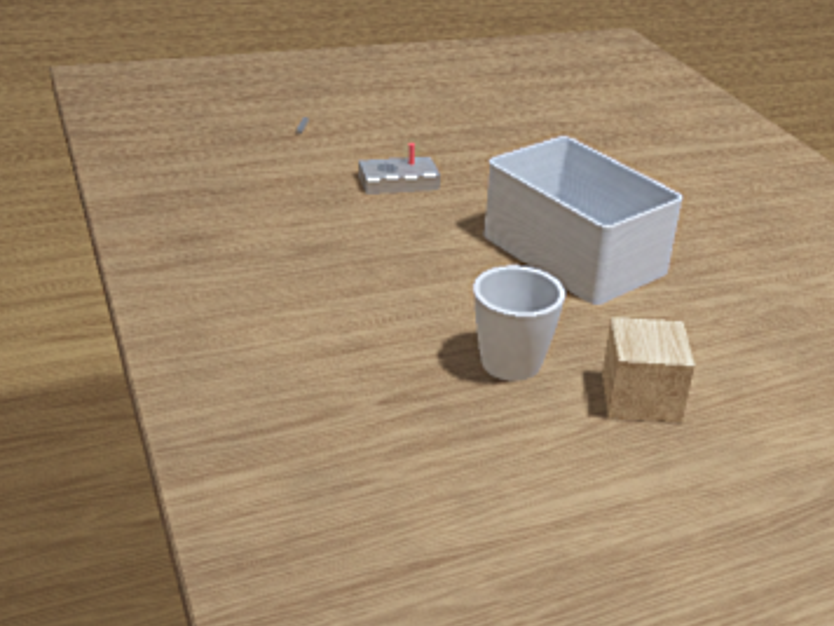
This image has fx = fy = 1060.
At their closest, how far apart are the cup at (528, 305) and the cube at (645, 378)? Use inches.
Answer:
1.4 in
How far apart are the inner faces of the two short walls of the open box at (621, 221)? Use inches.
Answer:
5.3 in
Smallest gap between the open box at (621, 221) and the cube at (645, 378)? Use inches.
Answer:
3.6 in
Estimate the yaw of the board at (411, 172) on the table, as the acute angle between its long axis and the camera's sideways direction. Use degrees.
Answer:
14°
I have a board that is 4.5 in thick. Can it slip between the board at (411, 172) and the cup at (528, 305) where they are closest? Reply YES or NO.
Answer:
YES
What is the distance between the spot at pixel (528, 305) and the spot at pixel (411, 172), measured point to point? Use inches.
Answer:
10.2 in
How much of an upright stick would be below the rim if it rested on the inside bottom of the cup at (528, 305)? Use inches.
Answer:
2.3 in
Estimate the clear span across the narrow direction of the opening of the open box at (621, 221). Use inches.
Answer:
3.6 in
